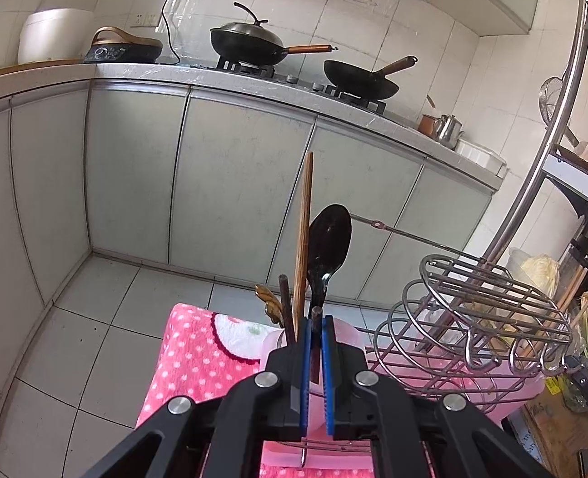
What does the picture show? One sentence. A gripper faces a pink utensil holder and a metal rack in a tiled kitchen, with pans on a stove along the counter behind.
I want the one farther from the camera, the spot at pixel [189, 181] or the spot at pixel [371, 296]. spot at pixel [371, 296]
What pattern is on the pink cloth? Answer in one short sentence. It has white polka dots.
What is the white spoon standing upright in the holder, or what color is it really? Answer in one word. Black
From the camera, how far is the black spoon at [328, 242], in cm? 17.3
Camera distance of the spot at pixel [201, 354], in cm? 30.2
